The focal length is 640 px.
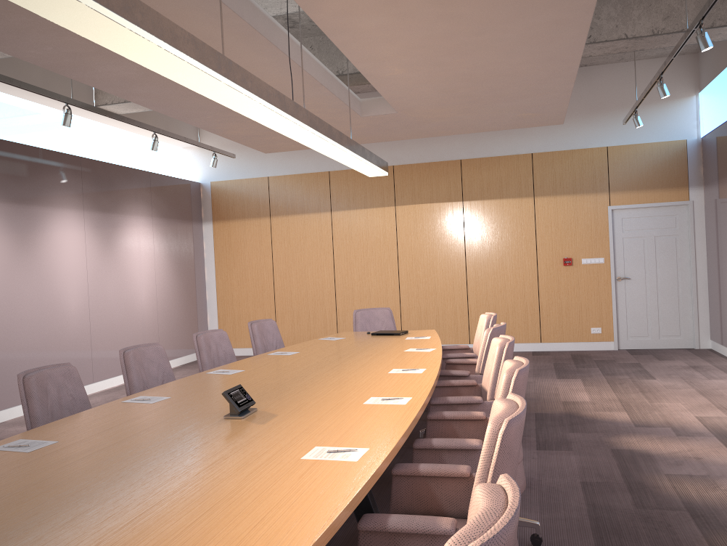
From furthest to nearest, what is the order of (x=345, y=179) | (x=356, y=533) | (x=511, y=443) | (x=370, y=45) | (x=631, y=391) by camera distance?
(x=345, y=179) > (x=631, y=391) > (x=370, y=45) > (x=356, y=533) > (x=511, y=443)

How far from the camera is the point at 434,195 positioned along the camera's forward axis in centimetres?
1024

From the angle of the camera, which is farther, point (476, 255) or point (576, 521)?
point (476, 255)

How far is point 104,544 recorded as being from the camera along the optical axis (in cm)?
179

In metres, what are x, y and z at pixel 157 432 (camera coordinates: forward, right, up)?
(3.03, -0.97, -0.75)

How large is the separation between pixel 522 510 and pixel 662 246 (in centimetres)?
691

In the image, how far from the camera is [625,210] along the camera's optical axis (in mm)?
9587

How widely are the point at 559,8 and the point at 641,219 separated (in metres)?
6.11

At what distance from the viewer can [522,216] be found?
9.91m

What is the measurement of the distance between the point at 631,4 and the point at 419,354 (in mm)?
4653

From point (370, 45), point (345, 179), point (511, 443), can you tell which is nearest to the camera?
point (511, 443)

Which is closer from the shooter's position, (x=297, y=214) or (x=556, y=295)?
(x=556, y=295)

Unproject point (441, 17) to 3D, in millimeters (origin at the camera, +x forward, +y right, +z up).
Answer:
(4259, 517, 1695)

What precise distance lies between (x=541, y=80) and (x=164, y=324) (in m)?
6.71

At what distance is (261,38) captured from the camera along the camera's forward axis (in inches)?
176

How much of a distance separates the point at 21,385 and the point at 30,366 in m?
3.97

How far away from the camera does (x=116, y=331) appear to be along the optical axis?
28.9ft

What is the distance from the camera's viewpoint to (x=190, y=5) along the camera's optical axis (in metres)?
3.87

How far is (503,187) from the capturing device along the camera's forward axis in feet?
32.7

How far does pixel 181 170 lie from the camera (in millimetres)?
11278

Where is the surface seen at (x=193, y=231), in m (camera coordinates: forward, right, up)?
(10.94, -2.89, 0.71)

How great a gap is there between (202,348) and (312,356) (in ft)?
3.39

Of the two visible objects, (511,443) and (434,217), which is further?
(434,217)
